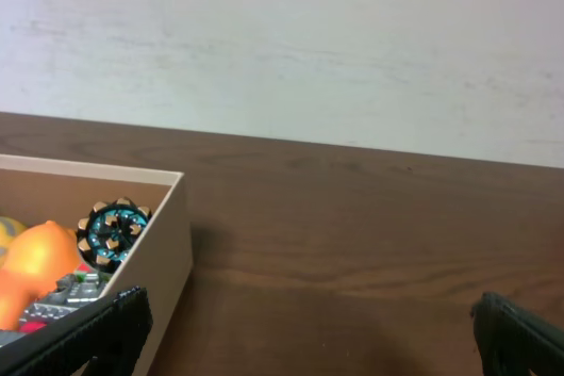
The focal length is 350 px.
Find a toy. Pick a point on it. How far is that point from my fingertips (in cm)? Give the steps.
Where the fingertips would meet: at (306, 317), depth: about 9.5 cm
Toy: at (111, 229), depth: about 22.3 cm
Ahead = object depth - fingertip depth = 22.3 - 9.5 = 12.8 cm
Right of the fingertips: about -12.7 cm
Down from the fingertips: about -0.9 cm
Total distance = sqrt(ahead^2 + right^2 + down^2) = sqrt(12.8^2 + (-12.7)^2 + (-0.9)^2) = 18.1 cm
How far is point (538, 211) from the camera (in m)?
0.479
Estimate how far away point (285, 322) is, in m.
0.286
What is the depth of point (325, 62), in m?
0.544
